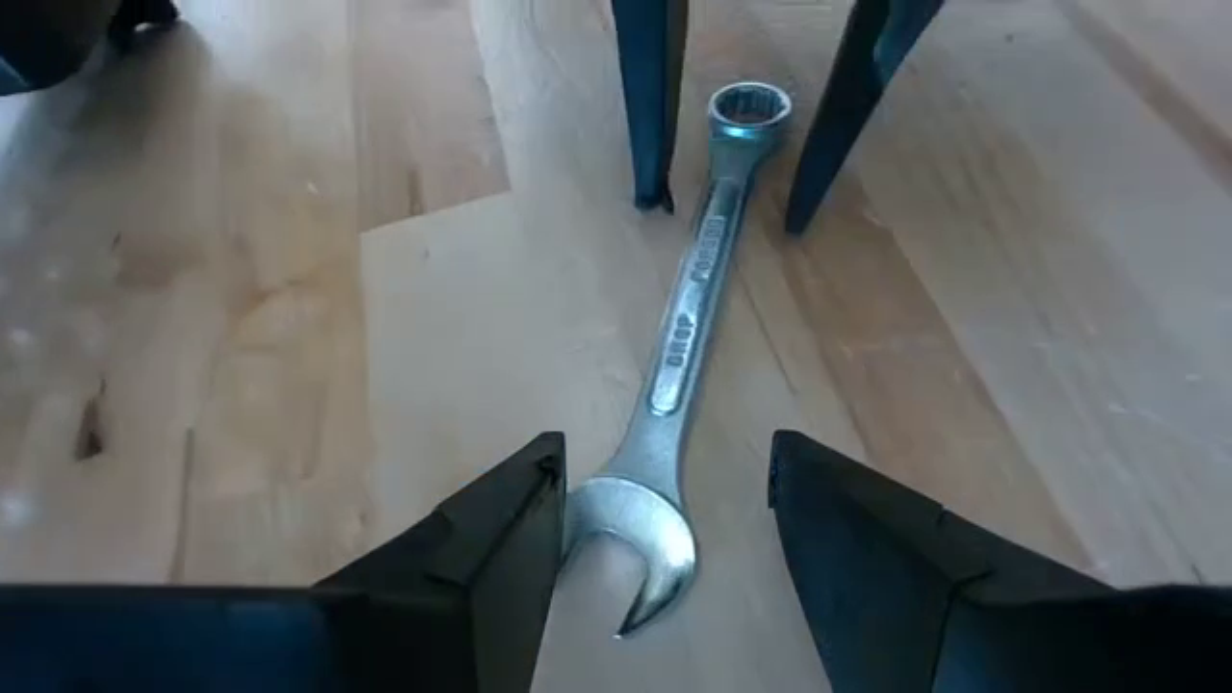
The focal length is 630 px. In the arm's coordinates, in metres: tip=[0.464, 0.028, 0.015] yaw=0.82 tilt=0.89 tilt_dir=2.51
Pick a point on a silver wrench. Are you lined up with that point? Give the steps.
Silver wrench: pixel (626, 503)
Spot straight below the gripper: (684, 491)
Error right in the picture: about -0.011 m
Error up in the picture: about -0.001 m
Picture right, in the arm's axes = (cos(yaw), sin(yaw)) = (cos(0.82), sin(0.82)) = (0.682, 0.731)
Picture up, in the arm's axes = (-sin(yaw), cos(yaw)) = (-0.731, 0.682)
Move = error right * picture right + error up * picture up = -0.011 * (0.682, 0.731) + (-0.001) * (-0.731, 0.682) = (-0.007, -0.009) m
Goal = tip + move = (0.464, 0.028) + (-0.007, -0.009) = (0.457, 0.019) m
Distance to move = sqrt((-0.007)^2 + (-0.009)^2) = 0.011 m
Lined up (within 0.02 m)? 0.011 < 0.02, so yes
